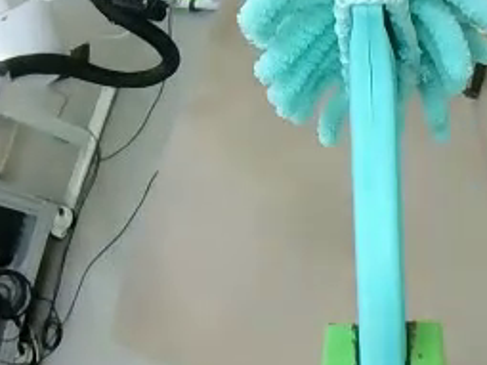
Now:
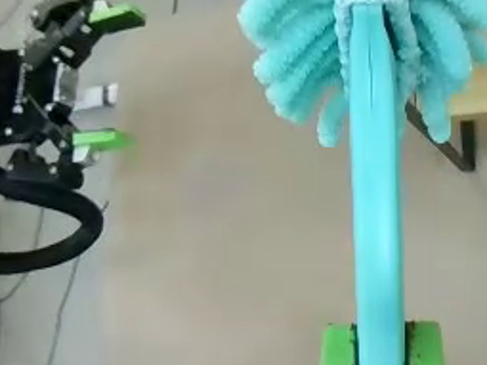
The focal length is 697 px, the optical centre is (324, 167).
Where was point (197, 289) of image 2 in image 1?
[249, 147]
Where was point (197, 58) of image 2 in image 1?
out of view
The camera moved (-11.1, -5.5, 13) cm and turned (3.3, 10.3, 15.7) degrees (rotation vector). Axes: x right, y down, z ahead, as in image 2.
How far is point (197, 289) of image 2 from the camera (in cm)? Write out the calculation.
Match in image 1: (249, 147)
Lens distortion: small
With the camera's turn undone = (249, 147) rotated by (-3.3, -10.3, -15.7) degrees = (123, 226)
Disparity in x = 123 - 197 = -74 px
Pixels from centre = 123 - 324 = -201 px
Depth = (focal length * move right - pixels from centre * move ahead) / disparity = (697 * (-11.1) - (-201) * 13) / (-74) = (-7736.7 - (-2613)) / (-74) = -5123.7 / (-74) = 69.2 cm
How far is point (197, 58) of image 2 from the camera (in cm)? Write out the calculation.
Match in image 1: out of view, so can't triangulate
Estimated depth ~ 76.5 cm
